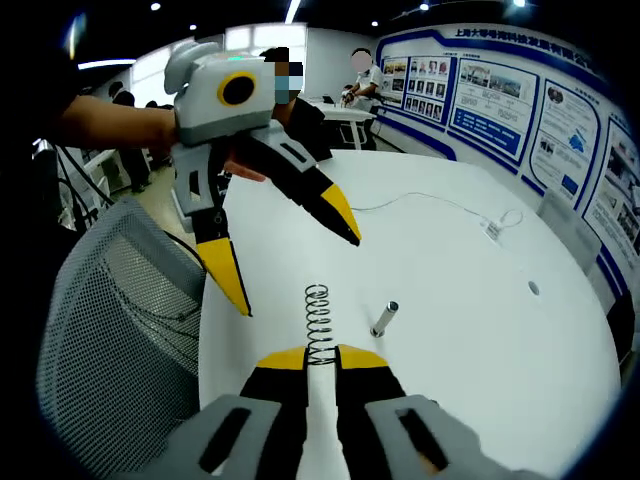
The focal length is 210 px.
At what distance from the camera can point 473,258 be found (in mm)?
330

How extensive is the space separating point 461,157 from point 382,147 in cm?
174.7

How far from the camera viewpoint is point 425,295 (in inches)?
10.52

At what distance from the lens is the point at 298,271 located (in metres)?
0.289

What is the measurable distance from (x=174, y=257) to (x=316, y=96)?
4.561 m

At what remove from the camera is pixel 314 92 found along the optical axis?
348.1cm

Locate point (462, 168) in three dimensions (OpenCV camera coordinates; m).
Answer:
(0.641, -0.365, 0.771)

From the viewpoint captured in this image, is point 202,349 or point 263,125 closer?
point 263,125

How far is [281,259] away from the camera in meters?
0.303

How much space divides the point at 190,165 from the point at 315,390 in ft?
0.733

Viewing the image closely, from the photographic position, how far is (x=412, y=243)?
34.7cm

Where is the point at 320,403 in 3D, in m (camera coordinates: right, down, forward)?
(-0.003, 0.152, 0.165)

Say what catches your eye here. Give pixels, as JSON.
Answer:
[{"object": "spring", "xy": [318, 320]}, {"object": "grey mesh chair", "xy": [121, 311]}]

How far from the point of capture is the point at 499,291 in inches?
10.68

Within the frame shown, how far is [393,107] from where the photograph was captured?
317.0cm

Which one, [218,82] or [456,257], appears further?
[456,257]

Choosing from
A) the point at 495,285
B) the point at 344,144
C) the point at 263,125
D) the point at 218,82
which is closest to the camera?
the point at 218,82

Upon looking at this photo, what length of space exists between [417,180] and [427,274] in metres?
0.379
